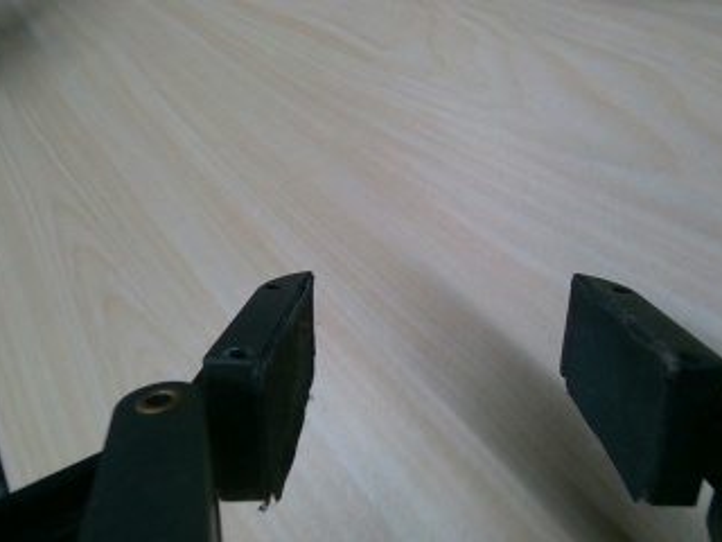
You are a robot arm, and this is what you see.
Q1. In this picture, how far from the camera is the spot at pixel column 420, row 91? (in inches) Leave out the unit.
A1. 8

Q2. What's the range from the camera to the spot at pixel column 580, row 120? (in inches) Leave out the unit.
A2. 6

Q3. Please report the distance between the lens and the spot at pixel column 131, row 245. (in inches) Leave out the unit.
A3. 9

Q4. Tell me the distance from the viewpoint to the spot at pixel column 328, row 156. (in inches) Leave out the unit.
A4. 8

